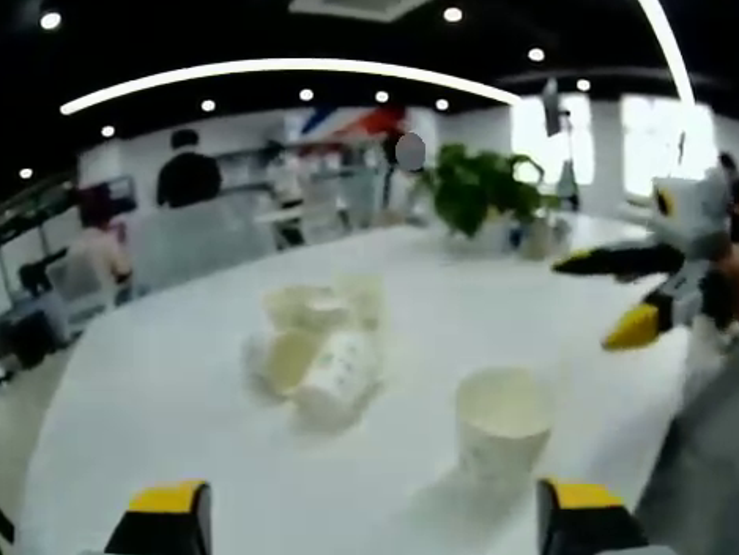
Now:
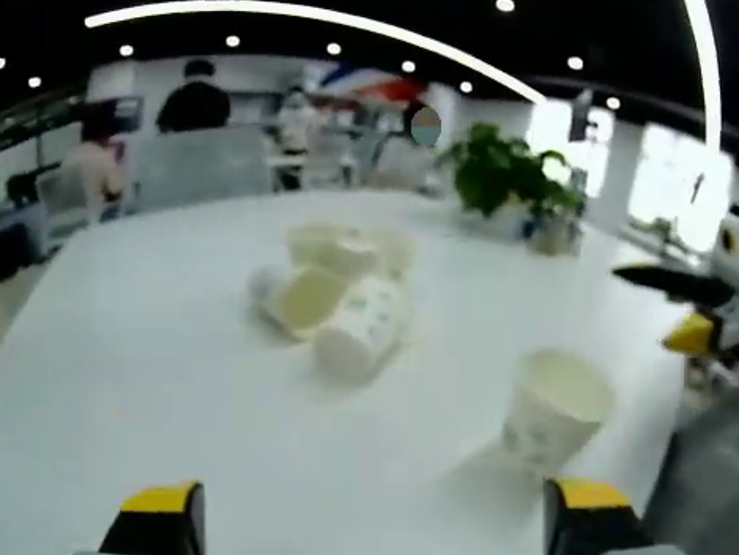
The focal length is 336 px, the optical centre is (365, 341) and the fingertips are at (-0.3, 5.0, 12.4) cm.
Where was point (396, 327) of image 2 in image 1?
[365, 373]
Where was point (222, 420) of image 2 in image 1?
[224, 474]
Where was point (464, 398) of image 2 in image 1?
[434, 428]
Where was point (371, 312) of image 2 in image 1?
[338, 365]
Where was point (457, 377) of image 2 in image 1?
[430, 408]
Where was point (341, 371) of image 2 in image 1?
[321, 420]
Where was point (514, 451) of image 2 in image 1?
[468, 474]
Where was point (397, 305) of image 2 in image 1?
[363, 353]
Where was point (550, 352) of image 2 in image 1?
[487, 373]
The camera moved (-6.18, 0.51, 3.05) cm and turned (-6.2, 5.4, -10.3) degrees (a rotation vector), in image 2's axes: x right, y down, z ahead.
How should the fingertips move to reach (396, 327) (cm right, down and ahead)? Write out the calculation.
In image 1: (365, 373)
Lens distortion: small
With the camera's turn undone = (365, 373) rotated by (6.2, -5.4, 10.3) degrees = (331, 333)
Parallax in x = 331 - 396 = -65 px
Pixels from centre = 331 - 365 = -34 px
Depth = (focal length * move right - pixels from centre * move ahead) / parallax = (336 * (-6.18) - (-34) * 3.05) / (-65) = (-2076.48 - (-103.7)) / (-65) = -1972.78 / (-65) = 30.4 cm
Right of the camera = (x - centre x) * depth / focal length = (396 - 365) * 30.4 / 336 = 2.8 cm
Down from the camera = (y - centre y) * depth / focal length = (327 - 341) * 30.4 / 336 = -1.3 cm
Offset = (right, down, depth) - fingertips = (2.8, -1.3, 30.4) - (-0.3, 5.0, 12.4) = (3.1, -6.3, 18.0) cm
Would closing now pinch that exact spot? no
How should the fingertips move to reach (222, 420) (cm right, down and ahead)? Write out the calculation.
In image 1: (224, 474)
Lens distortion: too large to triangulate
Depth by eye ≈ 23.4 cm
Right of the camera ≈ -10.8 cm
Down from the camera ≈ 6.0 cm
Offset = (right, down, depth) - fingertips = (-10.8, 6.0, 23.4) - (-0.3, 5.0, 12.4) = (-10.5, 1.0, 11.0) cm
Would closing now pinch that exact spot? no
